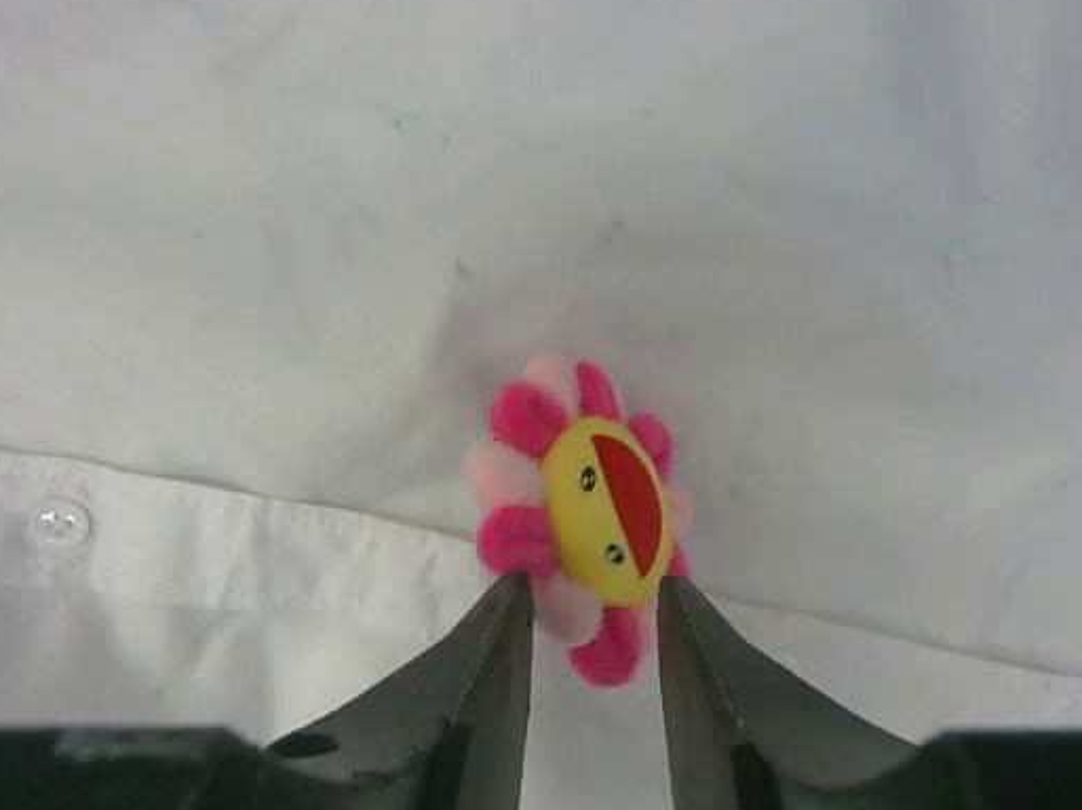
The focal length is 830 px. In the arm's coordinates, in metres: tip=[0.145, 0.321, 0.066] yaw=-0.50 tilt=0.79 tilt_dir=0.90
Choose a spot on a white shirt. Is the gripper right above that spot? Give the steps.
White shirt: at (912, 233)
Where the gripper would land: (586, 581)
Offset right in the image ≈ 0.087 m
Offset up in the image ≈ 0.075 m
Image right, in the arm's axes = (cos(yaw), sin(yaw)) = (cos(-0.50), sin(-0.50)) = (0.878, -0.479)
Image up, in the arm's axes = (-sin(yaw), cos(yaw)) = (0.479, 0.878)
Move = offset right · image right + offset up · image up = 0.087 · (0.878, -0.479) + 0.075 · (0.479, 0.878) = (0.112, 0.024) m
Goal = tip + move = (0.145, 0.321) + (0.112, 0.024) = (0.257, 0.345) m
Distance to move = √(0.112² + 0.024²) = 0.115 m
Lined up (within 0.02 m)? 0.115 ≥ 0.02, so no
